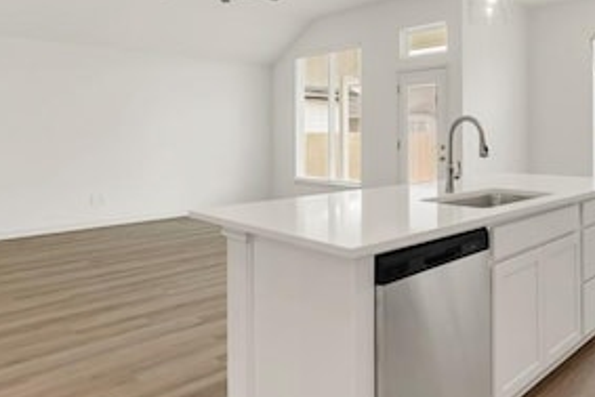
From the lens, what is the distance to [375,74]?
650 cm

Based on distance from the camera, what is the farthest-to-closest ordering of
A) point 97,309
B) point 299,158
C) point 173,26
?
point 299,158 > point 173,26 > point 97,309

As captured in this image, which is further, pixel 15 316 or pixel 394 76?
pixel 394 76

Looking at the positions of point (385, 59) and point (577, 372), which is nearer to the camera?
point (577, 372)

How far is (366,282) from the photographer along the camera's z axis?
62.7 inches

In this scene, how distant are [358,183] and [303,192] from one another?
1114 mm

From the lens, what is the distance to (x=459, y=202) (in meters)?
2.59

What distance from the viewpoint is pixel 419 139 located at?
612cm

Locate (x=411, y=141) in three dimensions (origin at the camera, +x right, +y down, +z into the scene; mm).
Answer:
(1458, -725, 6192)

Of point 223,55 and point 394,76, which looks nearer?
point 394,76

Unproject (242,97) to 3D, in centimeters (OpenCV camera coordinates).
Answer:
(-77, -167, 848)

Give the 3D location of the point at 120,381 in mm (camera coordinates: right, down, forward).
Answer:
(-807, 874, 2935)

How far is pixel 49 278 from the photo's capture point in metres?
5.03

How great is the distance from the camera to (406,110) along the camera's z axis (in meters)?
6.18

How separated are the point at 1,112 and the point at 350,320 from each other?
252 inches

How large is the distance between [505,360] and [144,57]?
674cm

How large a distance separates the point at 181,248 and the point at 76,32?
309 cm

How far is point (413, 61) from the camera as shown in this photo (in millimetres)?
5969

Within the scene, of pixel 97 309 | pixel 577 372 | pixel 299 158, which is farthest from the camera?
pixel 299 158

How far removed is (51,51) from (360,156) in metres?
4.03

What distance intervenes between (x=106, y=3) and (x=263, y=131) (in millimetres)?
3250

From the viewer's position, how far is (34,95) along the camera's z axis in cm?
696

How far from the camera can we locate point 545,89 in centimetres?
598
